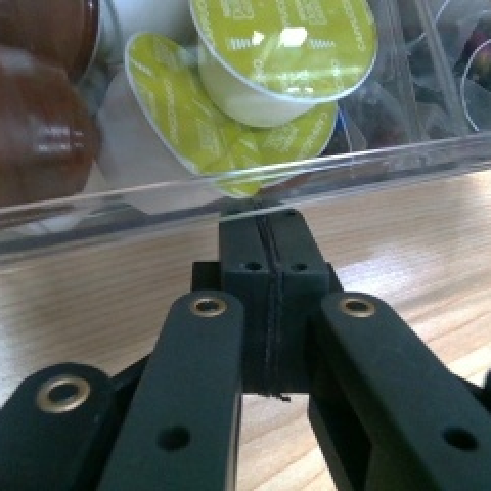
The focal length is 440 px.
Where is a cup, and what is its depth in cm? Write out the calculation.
Location: (289, 52)
Opposite edges: (201, 63), (373, 63)
Apparent span = 373 − 201 = 172 px
Real span ≈ 4.7 cm
Depth = focal length × real span ÷ apparent span = 440 × 4.7 ÷ 172 = 12.0 cm
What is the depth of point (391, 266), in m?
0.205
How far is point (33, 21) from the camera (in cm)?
11.2
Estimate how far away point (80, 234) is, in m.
0.102
